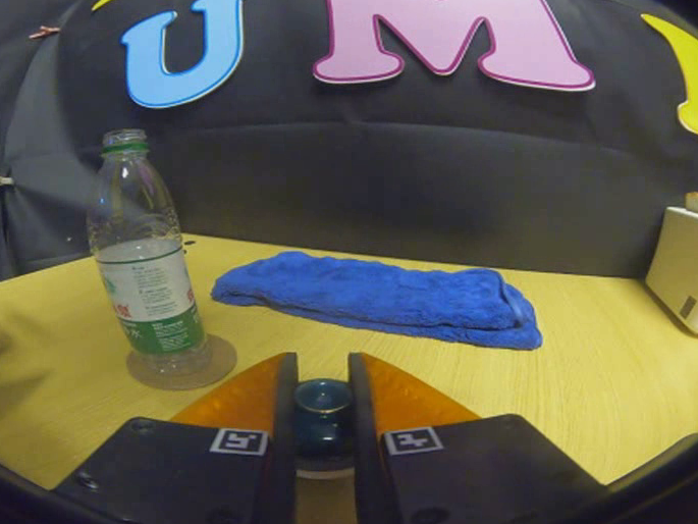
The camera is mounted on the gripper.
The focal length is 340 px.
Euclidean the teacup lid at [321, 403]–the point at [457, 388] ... 16.9 centimeters
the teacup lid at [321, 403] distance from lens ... 10.7 centimeters
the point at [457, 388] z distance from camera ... 23.4 centimeters
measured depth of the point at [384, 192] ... 44.9 centimeters
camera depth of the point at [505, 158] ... 36.8 centimeters
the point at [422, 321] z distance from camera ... 31.4 centimeters
